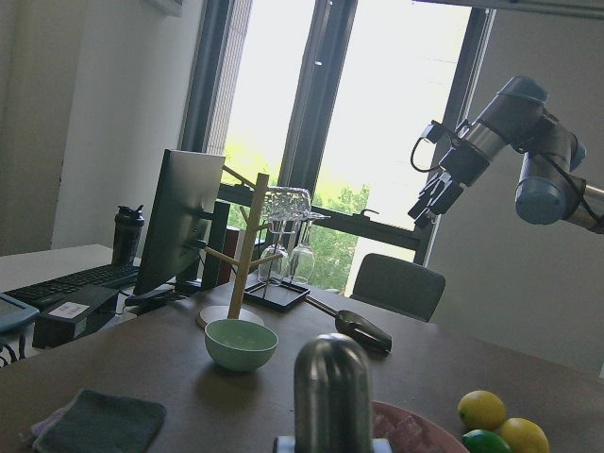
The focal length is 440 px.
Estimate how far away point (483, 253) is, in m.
2.238
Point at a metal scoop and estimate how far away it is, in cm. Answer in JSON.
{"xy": [351, 325], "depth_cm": 102.0}
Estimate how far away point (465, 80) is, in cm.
250.4
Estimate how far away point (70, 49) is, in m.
2.064
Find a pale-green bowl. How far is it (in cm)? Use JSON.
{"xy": [238, 339], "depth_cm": 83.8}
